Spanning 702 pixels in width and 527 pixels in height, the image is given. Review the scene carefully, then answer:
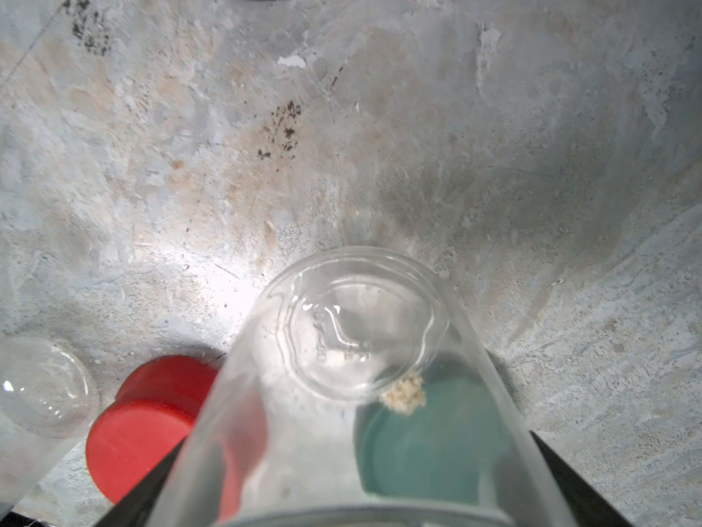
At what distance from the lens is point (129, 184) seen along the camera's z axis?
15.3 cm

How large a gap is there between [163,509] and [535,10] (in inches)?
7.77

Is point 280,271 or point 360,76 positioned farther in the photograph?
point 280,271

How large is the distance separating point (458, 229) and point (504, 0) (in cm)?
8.7

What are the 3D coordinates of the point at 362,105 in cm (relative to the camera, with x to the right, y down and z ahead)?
(0.5, -6.3, 14.3)

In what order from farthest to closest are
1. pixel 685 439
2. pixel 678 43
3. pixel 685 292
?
1. pixel 685 439
2. pixel 685 292
3. pixel 678 43

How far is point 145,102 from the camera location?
0.470 feet

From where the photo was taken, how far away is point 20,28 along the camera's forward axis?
0.137 m

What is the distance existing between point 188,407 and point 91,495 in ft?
0.367

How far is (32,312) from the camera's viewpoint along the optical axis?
0.170 metres

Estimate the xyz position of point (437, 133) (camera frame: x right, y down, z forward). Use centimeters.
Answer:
(3.8, -5.3, 14.5)

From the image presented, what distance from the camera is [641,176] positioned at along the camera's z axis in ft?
0.487

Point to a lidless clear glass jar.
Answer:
(359, 379)

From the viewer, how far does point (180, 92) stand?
14.2cm

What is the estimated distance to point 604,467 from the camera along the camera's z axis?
191mm

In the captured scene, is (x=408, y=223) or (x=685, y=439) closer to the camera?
(x=408, y=223)

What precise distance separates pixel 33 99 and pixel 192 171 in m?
0.071

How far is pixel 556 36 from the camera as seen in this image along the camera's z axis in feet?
0.442
